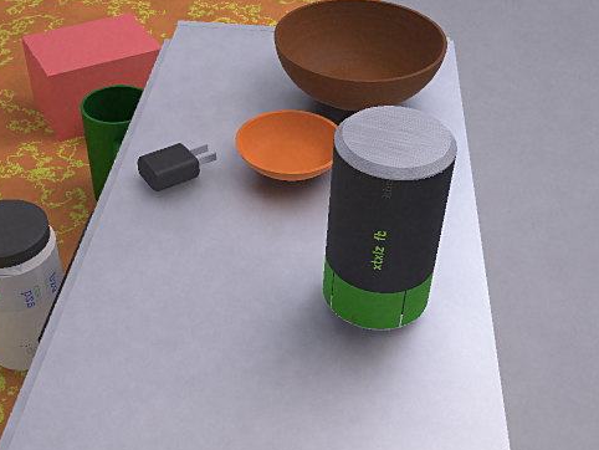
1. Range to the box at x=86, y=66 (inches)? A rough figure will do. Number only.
36
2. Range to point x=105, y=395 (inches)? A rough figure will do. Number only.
18
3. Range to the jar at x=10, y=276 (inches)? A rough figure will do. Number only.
24
